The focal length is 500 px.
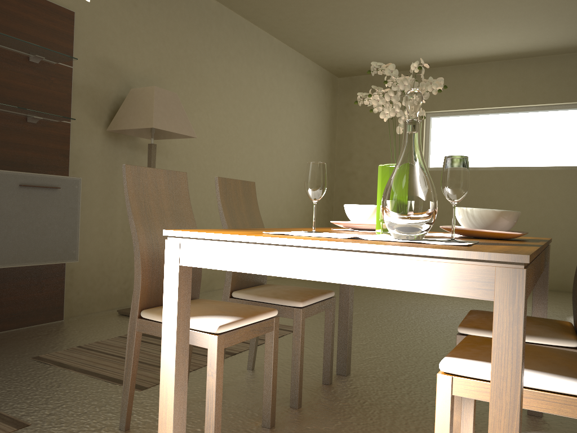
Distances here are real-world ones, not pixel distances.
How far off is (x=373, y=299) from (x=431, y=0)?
9.95 feet

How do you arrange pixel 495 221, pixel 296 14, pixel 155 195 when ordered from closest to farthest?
pixel 495 221
pixel 155 195
pixel 296 14

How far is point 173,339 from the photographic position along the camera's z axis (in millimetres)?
1489

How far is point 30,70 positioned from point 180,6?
1.77 meters

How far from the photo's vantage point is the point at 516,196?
655 centimetres

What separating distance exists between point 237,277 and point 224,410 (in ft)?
1.99

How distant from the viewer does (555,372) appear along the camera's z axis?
127 centimetres

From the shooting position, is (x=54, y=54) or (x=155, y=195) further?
(x=54, y=54)

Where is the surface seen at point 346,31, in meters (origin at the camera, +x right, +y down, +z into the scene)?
(0.68, -2.16, 5.84)

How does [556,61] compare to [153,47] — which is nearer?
[153,47]

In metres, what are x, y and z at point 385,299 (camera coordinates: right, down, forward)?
(1.00, 0.86, 5.16)

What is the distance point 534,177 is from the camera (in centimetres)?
645

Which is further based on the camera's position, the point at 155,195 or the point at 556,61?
the point at 556,61

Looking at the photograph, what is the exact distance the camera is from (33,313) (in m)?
3.45

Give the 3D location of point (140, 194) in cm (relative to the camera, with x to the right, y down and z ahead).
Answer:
(-58, -9, 196)

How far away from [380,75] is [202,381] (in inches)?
239

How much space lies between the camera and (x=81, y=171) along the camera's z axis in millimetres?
3799

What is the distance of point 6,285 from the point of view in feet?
10.8

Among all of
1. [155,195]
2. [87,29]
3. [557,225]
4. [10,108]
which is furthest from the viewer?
[557,225]

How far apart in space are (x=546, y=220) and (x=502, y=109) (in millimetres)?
1590

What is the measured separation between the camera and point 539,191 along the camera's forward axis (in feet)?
21.1

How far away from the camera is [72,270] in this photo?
3757 mm

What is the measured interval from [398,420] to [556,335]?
2.48ft
